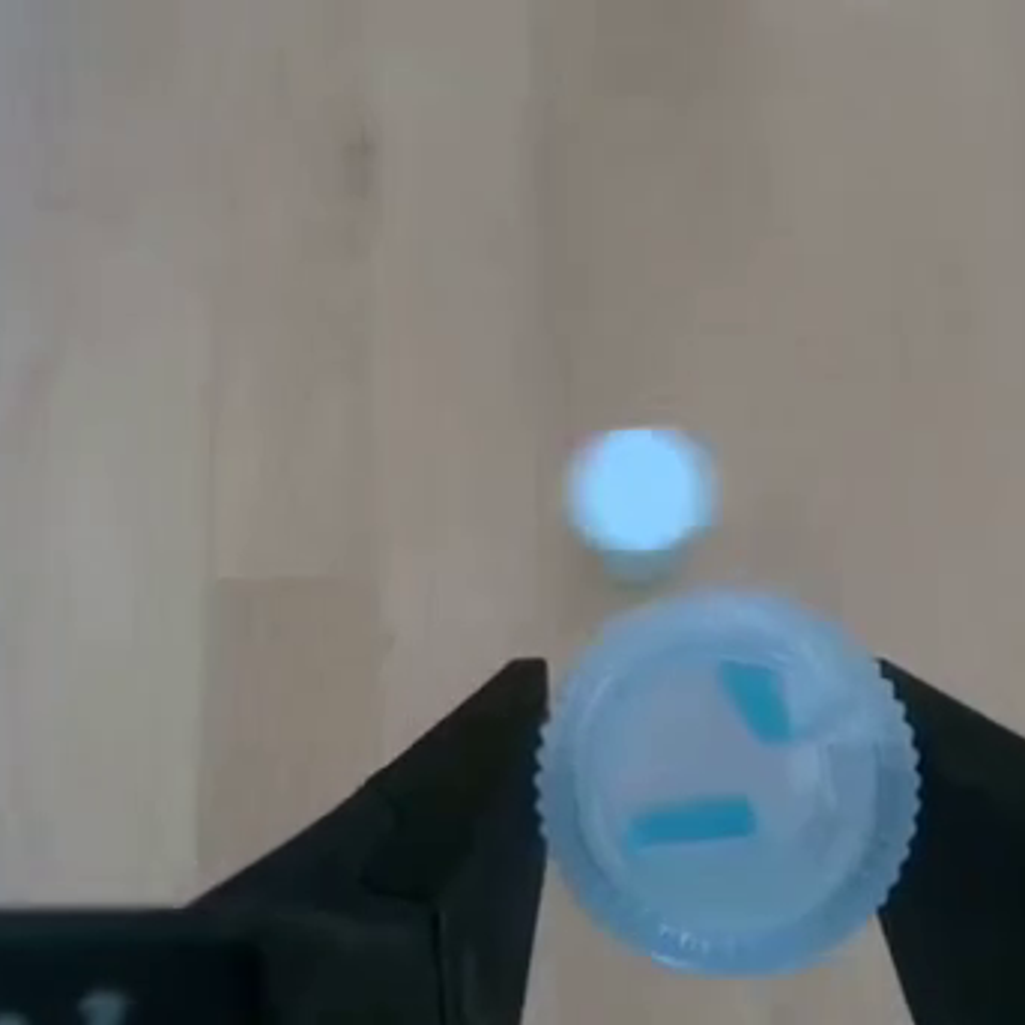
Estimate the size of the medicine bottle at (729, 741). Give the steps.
True span ≈ 3.1 cm
Edges: (729, 593), (729, 975)
Apparent span = 975 − 593 = 382 px
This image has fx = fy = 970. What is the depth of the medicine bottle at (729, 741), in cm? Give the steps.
Distance = focal length × true span / apparent span = 970 × 3.1 / 382 = 7.9 cm
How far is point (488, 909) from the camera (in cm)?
7.0
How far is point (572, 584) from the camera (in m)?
0.260
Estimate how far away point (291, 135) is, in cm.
28.7
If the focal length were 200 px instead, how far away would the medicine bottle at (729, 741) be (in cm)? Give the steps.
Distance = focal length × true span / apparent span = 200 × 3.1 / 382 = 1.6 cm
